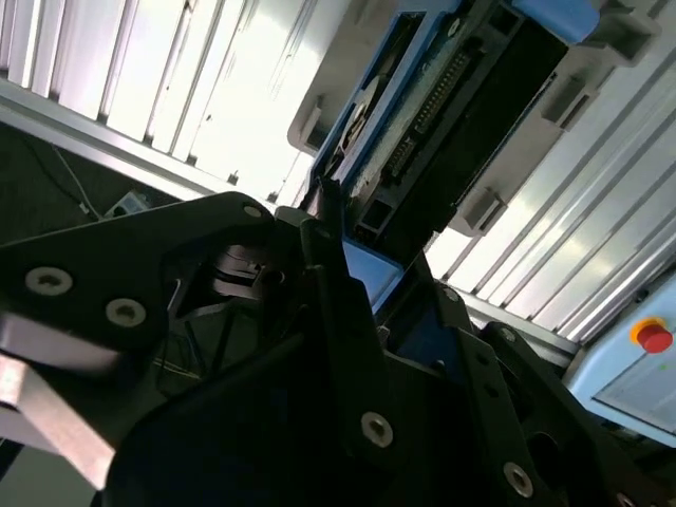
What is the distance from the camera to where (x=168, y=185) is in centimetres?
38.3

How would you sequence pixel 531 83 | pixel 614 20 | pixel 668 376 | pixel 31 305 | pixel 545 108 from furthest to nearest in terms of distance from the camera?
pixel 668 376, pixel 545 108, pixel 614 20, pixel 531 83, pixel 31 305

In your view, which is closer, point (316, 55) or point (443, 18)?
point (443, 18)

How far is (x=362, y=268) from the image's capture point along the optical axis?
12.2 cm

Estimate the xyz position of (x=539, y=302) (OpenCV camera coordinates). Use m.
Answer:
(0.224, 0.056, 0.460)

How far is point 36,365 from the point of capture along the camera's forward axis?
0.06 m

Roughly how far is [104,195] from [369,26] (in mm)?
1165

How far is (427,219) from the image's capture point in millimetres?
118

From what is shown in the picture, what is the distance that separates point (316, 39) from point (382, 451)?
13.08 inches

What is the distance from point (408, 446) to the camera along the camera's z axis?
6.7 cm

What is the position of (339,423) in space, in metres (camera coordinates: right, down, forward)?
(0.001, 0.025, 0.062)

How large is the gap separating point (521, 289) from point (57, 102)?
0.48 m

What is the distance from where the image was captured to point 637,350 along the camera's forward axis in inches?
17.77

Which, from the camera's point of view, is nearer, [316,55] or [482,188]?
[316,55]

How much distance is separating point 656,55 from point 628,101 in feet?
0.12

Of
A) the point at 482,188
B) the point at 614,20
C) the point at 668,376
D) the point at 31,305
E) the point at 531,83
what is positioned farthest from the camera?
the point at 668,376

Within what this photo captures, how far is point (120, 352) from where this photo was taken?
0.194ft

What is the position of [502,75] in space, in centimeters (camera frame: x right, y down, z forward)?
(4.0, -4.3, 10.1)

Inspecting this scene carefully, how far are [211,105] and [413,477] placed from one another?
1.140 ft

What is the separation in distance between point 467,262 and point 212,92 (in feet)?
0.96

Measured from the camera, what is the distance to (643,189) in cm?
39.6

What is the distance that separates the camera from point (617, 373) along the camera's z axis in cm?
47.0

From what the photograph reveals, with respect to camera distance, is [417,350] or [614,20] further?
[614,20]
